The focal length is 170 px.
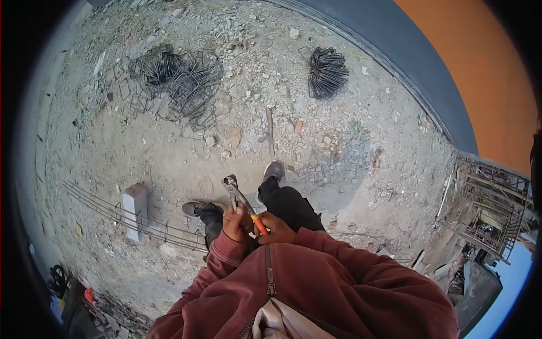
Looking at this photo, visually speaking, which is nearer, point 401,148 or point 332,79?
point 332,79

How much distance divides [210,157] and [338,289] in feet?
3.32

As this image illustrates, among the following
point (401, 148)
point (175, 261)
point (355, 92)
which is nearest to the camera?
point (355, 92)

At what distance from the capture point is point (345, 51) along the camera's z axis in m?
0.94

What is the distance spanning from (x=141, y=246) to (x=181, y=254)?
0.40 meters

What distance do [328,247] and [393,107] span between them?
1360mm

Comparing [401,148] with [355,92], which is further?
[401,148]

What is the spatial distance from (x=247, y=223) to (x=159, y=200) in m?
0.99

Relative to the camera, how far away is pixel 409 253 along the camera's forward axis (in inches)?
81.59

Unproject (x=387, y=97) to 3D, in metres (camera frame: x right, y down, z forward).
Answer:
(0.873, -0.617, 1.104)

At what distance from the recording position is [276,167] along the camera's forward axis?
1.04m

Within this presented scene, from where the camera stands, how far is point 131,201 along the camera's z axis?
756mm

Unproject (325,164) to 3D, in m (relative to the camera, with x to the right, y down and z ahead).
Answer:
(0.316, -0.059, 1.177)

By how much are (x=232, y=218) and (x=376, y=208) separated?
154.6cm

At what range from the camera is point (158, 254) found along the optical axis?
1106mm

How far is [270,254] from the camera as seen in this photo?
9.96 inches

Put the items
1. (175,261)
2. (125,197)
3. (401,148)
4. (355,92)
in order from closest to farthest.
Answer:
(125,197), (355,92), (175,261), (401,148)

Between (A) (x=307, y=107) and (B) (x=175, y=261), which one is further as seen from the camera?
(B) (x=175, y=261)

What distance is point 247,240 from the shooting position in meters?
0.39

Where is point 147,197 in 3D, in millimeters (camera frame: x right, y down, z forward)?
(-962, 175, 983)

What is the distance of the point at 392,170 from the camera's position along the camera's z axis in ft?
4.42

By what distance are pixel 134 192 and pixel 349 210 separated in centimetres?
164.6

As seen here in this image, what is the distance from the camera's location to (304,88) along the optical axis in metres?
0.98
